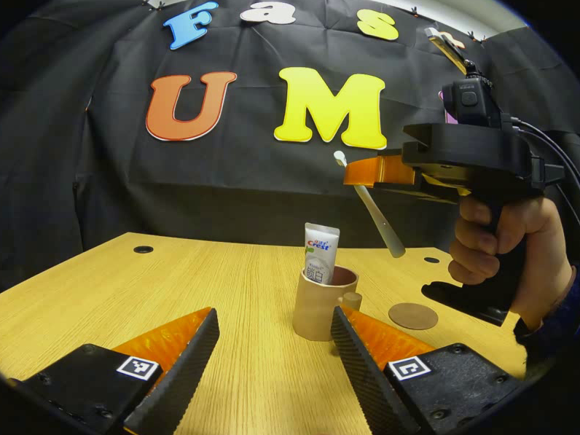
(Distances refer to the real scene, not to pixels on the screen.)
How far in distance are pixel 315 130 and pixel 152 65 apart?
635 mm

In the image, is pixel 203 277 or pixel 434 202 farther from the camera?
pixel 434 202

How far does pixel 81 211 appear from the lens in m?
0.526

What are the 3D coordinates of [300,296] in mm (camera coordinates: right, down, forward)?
(13, 107, 266)

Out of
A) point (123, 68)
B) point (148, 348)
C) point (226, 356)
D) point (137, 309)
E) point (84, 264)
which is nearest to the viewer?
point (148, 348)

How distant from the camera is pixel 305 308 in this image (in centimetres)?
25.7

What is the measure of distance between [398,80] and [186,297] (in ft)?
3.009

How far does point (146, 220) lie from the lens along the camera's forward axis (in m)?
0.615

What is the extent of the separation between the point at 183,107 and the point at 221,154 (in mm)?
223

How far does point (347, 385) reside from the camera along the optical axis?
0.577ft

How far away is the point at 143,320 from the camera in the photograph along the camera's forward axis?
237mm

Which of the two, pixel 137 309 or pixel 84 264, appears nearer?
pixel 137 309

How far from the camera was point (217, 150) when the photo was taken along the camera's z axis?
1.969 feet

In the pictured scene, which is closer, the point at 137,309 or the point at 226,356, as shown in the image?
the point at 226,356

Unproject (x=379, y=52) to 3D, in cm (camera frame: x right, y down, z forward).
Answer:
(33.7, -68.2, 59.9)

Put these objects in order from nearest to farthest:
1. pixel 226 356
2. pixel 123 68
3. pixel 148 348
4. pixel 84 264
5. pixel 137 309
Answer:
pixel 148 348 → pixel 226 356 → pixel 137 309 → pixel 84 264 → pixel 123 68

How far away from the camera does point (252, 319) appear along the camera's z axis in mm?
295

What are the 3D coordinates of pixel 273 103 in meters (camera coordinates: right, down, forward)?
(-0.044, -0.373, 0.600)

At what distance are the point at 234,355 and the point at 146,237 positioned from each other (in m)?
0.520

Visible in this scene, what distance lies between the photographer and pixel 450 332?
0.833ft

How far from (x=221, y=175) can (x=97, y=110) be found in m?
0.533

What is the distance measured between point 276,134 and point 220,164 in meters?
0.180

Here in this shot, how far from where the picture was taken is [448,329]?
0.860 ft
